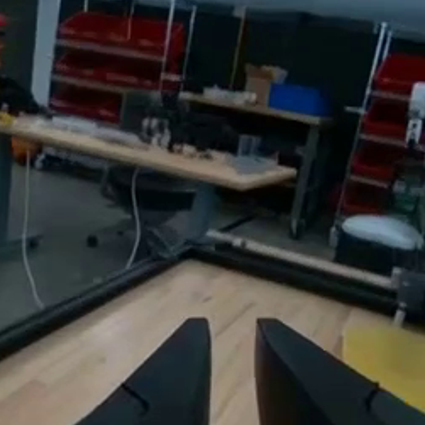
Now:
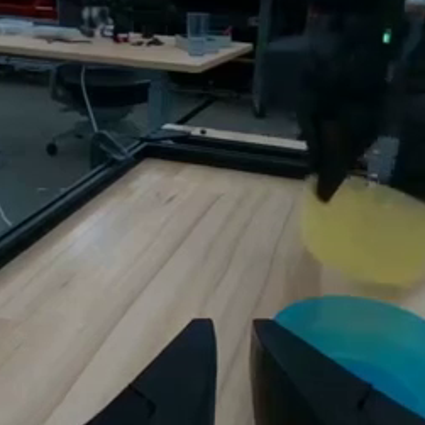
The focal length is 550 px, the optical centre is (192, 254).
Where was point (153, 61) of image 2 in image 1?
[201, 173]
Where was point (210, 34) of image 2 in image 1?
[259, 156]
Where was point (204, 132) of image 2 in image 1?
[244, 244]
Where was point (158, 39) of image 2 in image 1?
[209, 154]
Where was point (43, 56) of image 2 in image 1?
[100, 155]
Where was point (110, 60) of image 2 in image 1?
[162, 167]
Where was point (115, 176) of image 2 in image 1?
[158, 271]
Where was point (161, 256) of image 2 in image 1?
hidden
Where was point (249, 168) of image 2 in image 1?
[283, 282]
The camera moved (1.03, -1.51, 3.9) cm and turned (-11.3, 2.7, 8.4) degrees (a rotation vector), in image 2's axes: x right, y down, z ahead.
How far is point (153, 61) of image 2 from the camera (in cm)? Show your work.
Match in image 1: (201, 173)
Lens distortion: small
Without the rotation = (201, 173) rotated by (11.3, -2.7, -8.4) degrees = (154, 59)
Disparity in y = 59 − 61 = -2 px, too small to triangulate
Depth by eye ≈ 211.6 cm
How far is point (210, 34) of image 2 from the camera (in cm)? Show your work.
Match in image 1: (259, 156)
Lens distortion: small
Without the rotation = (259, 156) rotated by (11.3, -2.7, -8.4) degrees = (212, 32)
Disparity in x = 212 − 210 = 2 px, too small to triangulate
Depth by eye ≈ 246.3 cm
